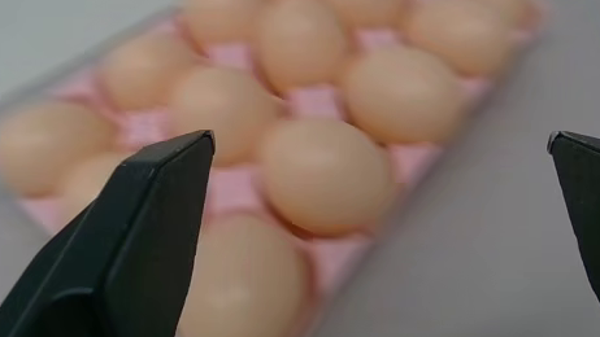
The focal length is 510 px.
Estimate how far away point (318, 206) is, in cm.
15.8
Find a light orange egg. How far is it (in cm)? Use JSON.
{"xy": [35, 145], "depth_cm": 16.6}
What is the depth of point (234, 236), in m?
0.154
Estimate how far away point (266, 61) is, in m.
0.199
